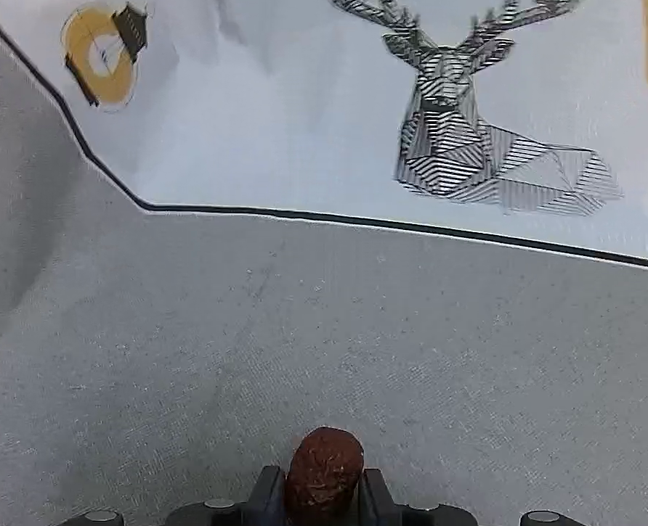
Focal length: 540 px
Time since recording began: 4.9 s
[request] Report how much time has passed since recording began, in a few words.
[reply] 4.9 seconds
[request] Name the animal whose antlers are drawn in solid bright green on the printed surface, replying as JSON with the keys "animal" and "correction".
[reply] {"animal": "deer", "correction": "The antlers are drawn in black line patterns, not solid bright green."}
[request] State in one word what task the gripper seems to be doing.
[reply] Grasping
[request] Depth estimate for the small wrinkled brown fruit at pixel [325, 479], please. Roughly is fine. Tell me briefly.
[reply] Maybe 13 cm.
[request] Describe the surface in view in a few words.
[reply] Grey and white cloth with printed designs
[request] How far does the camera sit from the spot at pixel [165, 274]? Roughly is fine. Tell me briefly.
[reply] Approximately 25 cm.
[request] is the spot at pixel [472, 196] further away than 65 cm from cam
(yes/no)
[reply] no
